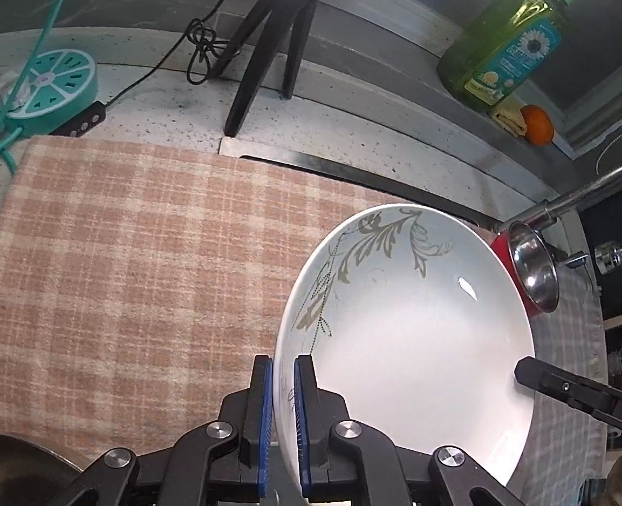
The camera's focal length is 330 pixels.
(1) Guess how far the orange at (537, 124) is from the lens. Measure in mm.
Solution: about 432 millimeters
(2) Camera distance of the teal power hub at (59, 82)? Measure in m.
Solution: about 0.230 meters
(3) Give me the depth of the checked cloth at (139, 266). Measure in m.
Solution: about 0.204 meters
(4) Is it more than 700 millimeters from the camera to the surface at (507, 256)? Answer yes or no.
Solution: no
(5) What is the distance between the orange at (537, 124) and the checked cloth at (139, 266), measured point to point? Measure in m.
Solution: about 0.594 meters
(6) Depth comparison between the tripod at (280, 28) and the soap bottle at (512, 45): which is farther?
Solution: the soap bottle
